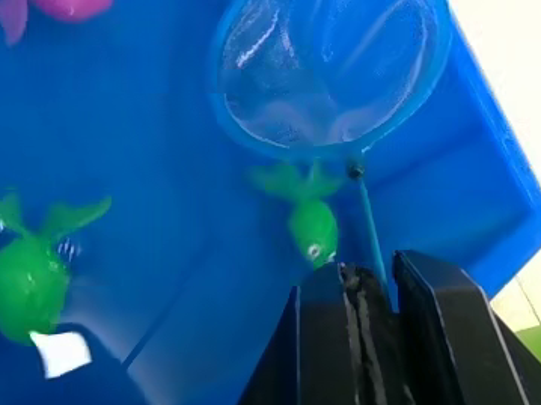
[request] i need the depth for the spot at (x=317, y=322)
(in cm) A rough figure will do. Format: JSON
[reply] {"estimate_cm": 7}
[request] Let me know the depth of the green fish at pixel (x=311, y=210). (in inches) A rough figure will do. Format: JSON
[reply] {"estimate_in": 8}
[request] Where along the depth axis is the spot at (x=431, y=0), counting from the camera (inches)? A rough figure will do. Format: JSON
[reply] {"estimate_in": 7}
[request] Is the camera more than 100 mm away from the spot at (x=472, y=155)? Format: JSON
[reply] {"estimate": true}
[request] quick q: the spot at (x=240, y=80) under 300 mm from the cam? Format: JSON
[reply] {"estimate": true}
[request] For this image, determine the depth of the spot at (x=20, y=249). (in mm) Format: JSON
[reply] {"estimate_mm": 143}
